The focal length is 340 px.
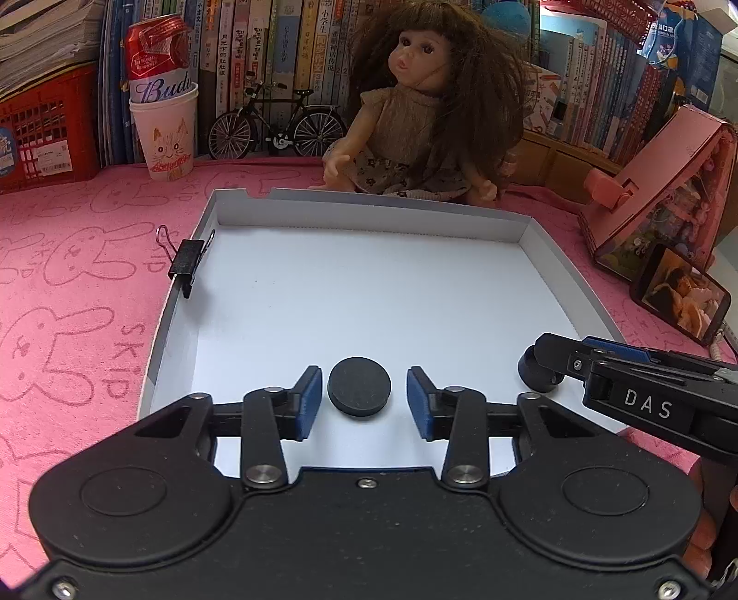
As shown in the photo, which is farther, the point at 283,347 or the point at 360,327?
the point at 360,327

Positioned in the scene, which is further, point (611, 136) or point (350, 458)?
point (611, 136)

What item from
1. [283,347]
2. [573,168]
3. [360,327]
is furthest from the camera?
[573,168]

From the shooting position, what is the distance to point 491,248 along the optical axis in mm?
316

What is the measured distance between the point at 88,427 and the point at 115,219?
213mm

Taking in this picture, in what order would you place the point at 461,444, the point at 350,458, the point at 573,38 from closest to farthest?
1. the point at 461,444
2. the point at 350,458
3. the point at 573,38

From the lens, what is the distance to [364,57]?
30.5 centimetres

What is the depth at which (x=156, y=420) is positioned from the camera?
7.6cm

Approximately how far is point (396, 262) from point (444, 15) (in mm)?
231

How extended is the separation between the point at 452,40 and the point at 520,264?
0.724ft

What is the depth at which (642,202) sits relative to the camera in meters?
0.28

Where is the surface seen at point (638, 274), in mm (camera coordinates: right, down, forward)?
(314, -19, 307)

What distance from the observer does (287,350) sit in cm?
19.4

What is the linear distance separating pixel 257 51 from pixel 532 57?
0.39 m

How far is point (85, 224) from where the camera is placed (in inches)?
9.70

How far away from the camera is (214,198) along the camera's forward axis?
24.9 centimetres

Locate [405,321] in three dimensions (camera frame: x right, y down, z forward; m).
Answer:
(0.025, 0.020, 0.230)

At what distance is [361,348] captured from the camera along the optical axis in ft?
0.68

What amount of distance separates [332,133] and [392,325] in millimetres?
276

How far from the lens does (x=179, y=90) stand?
0.26m

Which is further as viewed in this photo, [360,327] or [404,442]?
[360,327]

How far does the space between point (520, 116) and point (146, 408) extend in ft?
1.28

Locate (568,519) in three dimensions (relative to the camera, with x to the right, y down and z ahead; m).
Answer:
(0.034, 0.039, 0.042)
